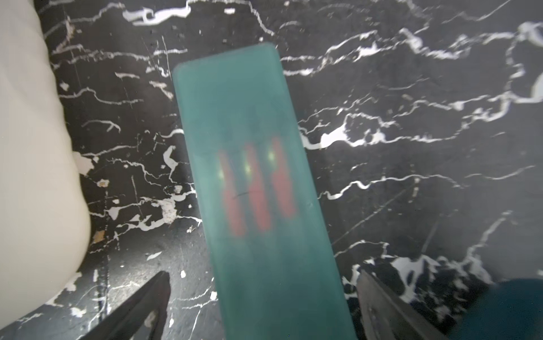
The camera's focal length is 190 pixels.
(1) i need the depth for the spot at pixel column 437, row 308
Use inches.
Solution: 5.0 inches
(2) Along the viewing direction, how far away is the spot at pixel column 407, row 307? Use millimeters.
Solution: 70 millimeters
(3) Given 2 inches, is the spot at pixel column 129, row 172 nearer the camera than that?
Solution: no
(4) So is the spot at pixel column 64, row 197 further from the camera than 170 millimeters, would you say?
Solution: no
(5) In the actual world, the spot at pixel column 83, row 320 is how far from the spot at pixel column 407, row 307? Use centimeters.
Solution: 17.7 centimeters
